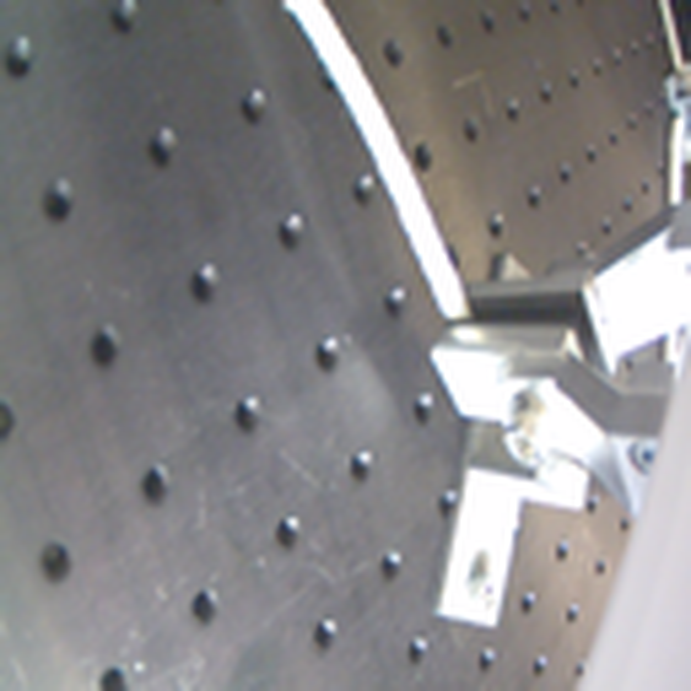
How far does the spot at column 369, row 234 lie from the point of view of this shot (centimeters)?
The camera is 15.3 cm from the spot at column 369, row 234.
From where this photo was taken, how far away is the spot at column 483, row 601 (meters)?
I'd estimate 0.176 m.
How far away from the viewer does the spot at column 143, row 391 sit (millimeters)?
The spot at column 143, row 391 sits about 117 mm away.
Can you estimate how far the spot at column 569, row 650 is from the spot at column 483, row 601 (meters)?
Estimated: 0.069 m.
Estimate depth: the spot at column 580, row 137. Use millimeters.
Roughly 219 mm from the viewpoint.
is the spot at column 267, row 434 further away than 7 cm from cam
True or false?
true
